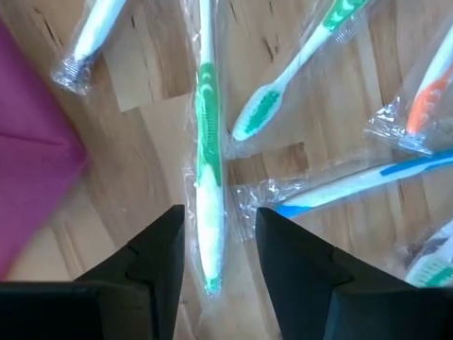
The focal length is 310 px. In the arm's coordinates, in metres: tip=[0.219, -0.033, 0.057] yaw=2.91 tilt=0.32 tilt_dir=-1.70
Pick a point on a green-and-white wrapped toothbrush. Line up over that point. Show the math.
Green-and-white wrapped toothbrush: at (207, 171)
Going straight down, the gripper lands at: (217, 205)
Offset right in the picture ≈ -0.005 m
Offset up in the picture ≈ 0.018 m
Picture right, in the arm's axes = (cos(yaw), sin(yaw)) = (cos(2.91), sin(2.91)) = (-0.973, 0.230)
Picture up, in the arm's axes = (-sin(yaw), cos(yaw)) = (-0.230, -0.973)
Move = offset right · picture right + offset up · picture up = -0.005 · (-0.973, 0.230) + 0.018 · (-0.230, -0.973) = (0.001, -0.019) m
Goal = tip + move = (0.219, -0.033) + (0.001, -0.019) = (0.220, -0.052) m
Length of the move = √(0.001² + (-0.019)²) = 0.019 m
Lined up already (within 0.02 m)? 0.019 < 0.02, so yes
